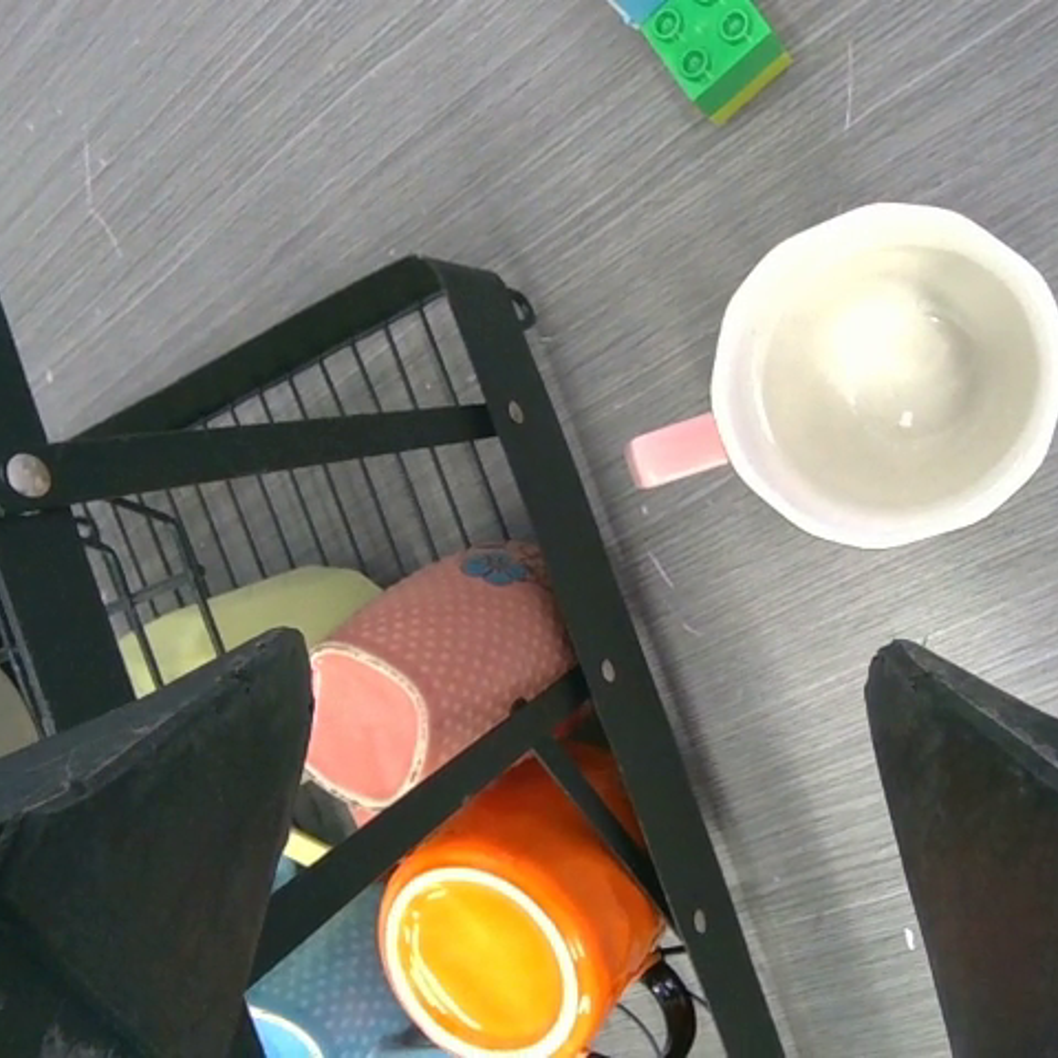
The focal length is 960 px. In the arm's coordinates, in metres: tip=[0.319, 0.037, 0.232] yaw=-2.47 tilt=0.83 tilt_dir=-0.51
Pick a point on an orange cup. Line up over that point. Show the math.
Orange cup: pixel (516, 920)
Spot straight below the gripper: (825, 519)
Offset right in the picture ≈ -0.074 m
Offset up in the picture ≈ -0.117 m
Picture right, in the arm's axes = (cos(yaw), sin(yaw)) = (cos(-2.47), sin(-2.47)) = (-0.783, -0.622)
Picture up, in the arm's axes = (-sin(yaw), cos(yaw)) = (0.622, -0.783)
Move = offset right · picture right + offset up · picture up = -0.074 · (-0.783, -0.622) + (-0.117) · (0.622, -0.783) = (-0.015, 0.138) m
Goal = tip + move = (0.319, 0.037) + (-0.015, 0.138) = (0.304, 0.175) m
Length of the move = √((-0.015)² + 0.138²) = 0.139 m
Lined up before the move (within 0.02 m)? 0.139 ≥ 0.02, so no
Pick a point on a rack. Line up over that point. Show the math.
Rack: pixel (353, 446)
Spot straight below the gripper: (825, 519)
Offset right in the picture ≈ -0.101 m
Offset up in the picture ≈ 0.030 m
Picture right, in the arm's axes = (cos(yaw), sin(yaw)) = (cos(-2.47), sin(-2.47)) = (-0.783, -0.622)
Picture up, in the arm's axes = (-sin(yaw), cos(yaw)) = (0.622, -0.783)
Move = offset right · picture right + offset up · picture up = -0.101 · (-0.783, -0.622) + 0.030 · (0.622, -0.783) = (0.098, 0.039) m
Goal = tip + move = (0.319, 0.037) + (0.098, 0.039) = (0.417, 0.076) m
Length of the move = √(0.098² + 0.039²) = 0.105 m
Lined up before the move (within 0.02 m)? 0.105 ≥ 0.02, so no
